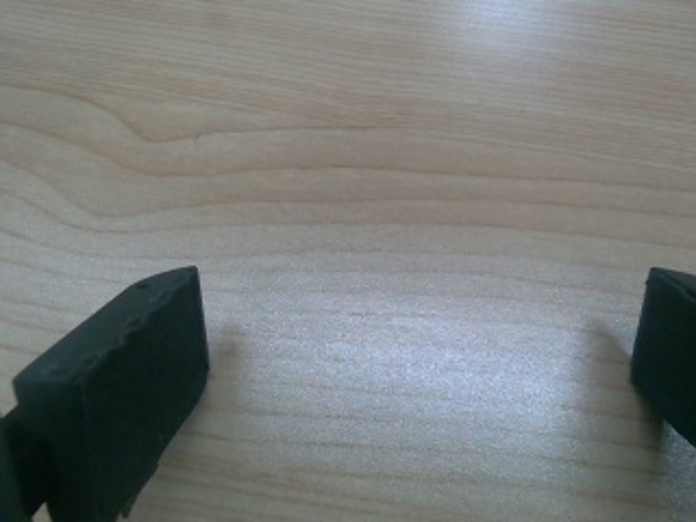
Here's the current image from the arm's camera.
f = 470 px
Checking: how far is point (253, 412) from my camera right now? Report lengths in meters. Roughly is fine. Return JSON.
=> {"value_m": 0.10}
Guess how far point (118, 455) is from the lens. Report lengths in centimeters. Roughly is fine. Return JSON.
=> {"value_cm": 6}
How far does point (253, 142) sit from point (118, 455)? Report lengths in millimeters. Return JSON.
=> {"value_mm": 90}
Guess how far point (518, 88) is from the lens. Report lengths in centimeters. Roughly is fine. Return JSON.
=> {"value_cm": 14}
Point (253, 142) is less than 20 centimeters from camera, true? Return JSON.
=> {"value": true}
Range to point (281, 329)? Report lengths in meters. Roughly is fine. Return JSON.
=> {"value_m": 0.11}
